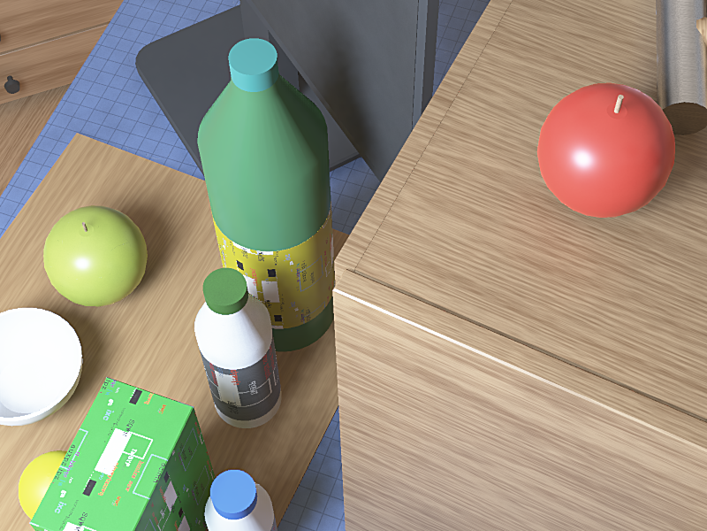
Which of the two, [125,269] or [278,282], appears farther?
[125,269]

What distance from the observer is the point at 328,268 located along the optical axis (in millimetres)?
896

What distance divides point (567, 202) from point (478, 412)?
118 millimetres

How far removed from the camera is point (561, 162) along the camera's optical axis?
21.52 inches

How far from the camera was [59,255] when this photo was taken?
92.8 centimetres

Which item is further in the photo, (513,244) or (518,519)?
(518,519)

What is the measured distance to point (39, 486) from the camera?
842 mm

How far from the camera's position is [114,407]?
2.470ft

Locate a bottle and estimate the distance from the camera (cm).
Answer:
(272, 193), 76.6 cm

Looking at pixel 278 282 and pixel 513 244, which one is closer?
pixel 513 244

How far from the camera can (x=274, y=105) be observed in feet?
2.411

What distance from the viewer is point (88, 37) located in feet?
6.755

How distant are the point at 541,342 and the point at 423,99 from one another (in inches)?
9.23

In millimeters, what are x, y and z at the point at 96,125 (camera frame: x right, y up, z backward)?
(-241, 131, -1089)

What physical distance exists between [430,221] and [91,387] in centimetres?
45.7

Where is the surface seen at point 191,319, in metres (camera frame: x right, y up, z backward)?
(-0.136, -0.046, -0.975)

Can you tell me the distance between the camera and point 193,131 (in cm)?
106.8

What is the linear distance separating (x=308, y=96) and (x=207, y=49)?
0.379 ft
